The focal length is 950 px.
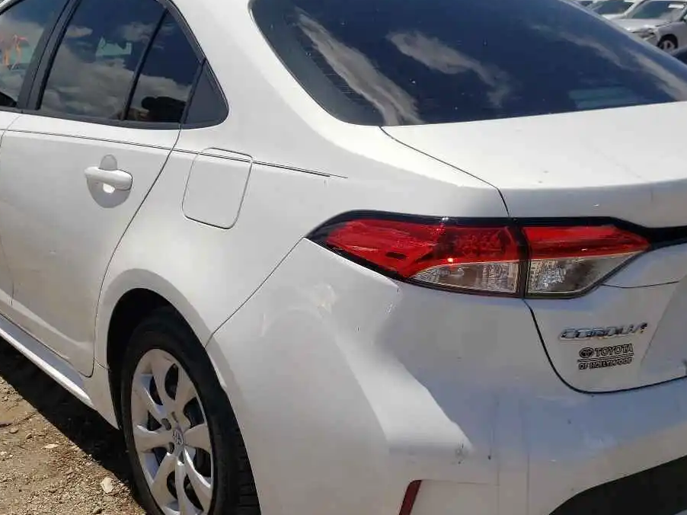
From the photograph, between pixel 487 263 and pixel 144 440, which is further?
pixel 144 440

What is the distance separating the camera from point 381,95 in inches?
90.1

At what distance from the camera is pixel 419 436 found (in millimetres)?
1910

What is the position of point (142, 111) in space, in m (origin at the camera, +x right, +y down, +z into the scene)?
(-0.59, -0.43, 2.82)

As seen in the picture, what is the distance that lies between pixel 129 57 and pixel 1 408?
166 centimetres

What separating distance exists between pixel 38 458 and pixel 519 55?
218 cm

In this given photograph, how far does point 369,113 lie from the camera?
2.21m

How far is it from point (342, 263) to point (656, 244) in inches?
26.0

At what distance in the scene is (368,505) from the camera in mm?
2024

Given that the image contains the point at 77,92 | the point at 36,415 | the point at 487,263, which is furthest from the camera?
the point at 36,415

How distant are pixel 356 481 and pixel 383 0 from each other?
4.69ft

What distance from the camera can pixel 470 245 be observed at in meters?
1.88

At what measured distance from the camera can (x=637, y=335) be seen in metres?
1.97

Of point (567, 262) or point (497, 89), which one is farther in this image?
point (497, 89)

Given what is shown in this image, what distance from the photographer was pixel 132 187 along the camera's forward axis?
270 centimetres

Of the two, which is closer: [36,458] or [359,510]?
[359,510]

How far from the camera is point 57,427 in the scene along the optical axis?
12.1ft

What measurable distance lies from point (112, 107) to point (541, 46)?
1306 millimetres

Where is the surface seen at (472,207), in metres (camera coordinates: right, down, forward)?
(0.25, -0.10, 1.87)

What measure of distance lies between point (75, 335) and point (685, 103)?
6.48ft

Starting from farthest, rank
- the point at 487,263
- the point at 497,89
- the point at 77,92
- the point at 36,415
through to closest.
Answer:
the point at 36,415 > the point at 77,92 > the point at 497,89 > the point at 487,263

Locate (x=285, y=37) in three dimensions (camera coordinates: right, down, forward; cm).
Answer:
(-15, -57, 250)

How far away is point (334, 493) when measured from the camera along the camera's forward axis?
6.84 feet
